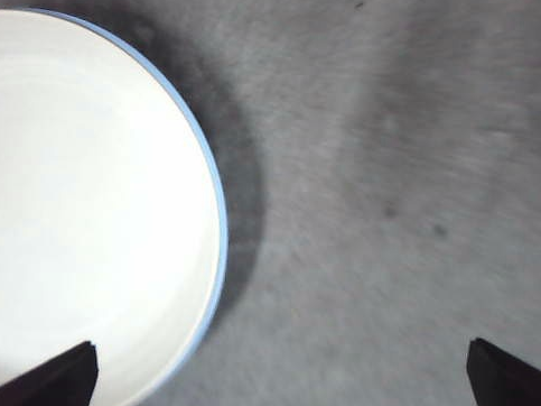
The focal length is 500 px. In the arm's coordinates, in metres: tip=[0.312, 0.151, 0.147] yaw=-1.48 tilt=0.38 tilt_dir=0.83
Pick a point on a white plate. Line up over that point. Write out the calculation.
White plate: pixel (73, 213)
Spot straight below the gripper: (349, 274)
Error right in the image: about -0.138 m
Error up in the image: about 0.027 m
Image right, in the arm's axes = (cos(yaw), sin(yaw)) = (cos(-1.48), sin(-1.48)) = (0.091, -0.996)
Image up, in the arm's axes = (-sin(yaw), cos(yaw)) = (0.996, 0.091)
Move = error right * image right + error up * image up = -0.138 * (0.091, -0.996) + 0.027 * (0.996, 0.091) = (0.014, 0.140) m
Goal = tip + move = (0.312, 0.151) + (0.014, 0.140) = (0.326, 0.291) m
Distance to move = sqrt(0.014^2 + 0.140^2) = 0.141 m
Already lined up (within 0.02 m)? 0.141 >= 0.02, so no
